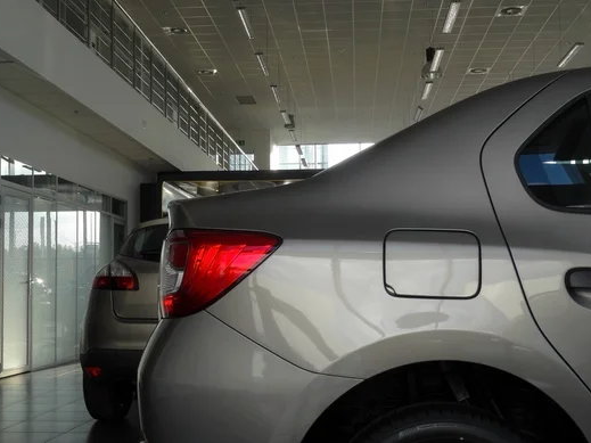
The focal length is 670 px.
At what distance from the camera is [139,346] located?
169 inches

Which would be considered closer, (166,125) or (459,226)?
(459,226)

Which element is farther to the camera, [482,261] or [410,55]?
[410,55]

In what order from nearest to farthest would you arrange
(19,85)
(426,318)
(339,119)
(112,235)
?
(426,318) → (19,85) → (112,235) → (339,119)

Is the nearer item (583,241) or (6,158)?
(583,241)

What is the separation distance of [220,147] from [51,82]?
1285 cm

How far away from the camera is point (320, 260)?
1581mm

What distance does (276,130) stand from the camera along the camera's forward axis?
81.4ft

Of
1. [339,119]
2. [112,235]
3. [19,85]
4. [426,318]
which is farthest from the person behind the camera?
[339,119]

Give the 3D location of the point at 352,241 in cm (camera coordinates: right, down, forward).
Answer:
(14, 5, 159)

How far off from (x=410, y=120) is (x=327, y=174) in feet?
67.5

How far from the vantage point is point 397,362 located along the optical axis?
1.54 m

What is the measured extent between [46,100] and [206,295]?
29.4 ft

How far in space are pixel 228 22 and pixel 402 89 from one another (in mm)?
6671

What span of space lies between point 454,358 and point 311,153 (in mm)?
26422

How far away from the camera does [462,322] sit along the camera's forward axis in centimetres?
152

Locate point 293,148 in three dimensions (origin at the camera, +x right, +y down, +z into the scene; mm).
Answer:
(-95, -3067, 28099)

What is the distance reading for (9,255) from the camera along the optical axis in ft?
30.4

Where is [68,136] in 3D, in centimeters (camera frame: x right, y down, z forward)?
(-381, -144, 1130)

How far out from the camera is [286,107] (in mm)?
20945

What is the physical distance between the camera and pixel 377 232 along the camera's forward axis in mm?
1602

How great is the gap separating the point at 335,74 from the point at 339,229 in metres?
16.3

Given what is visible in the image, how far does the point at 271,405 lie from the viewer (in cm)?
152
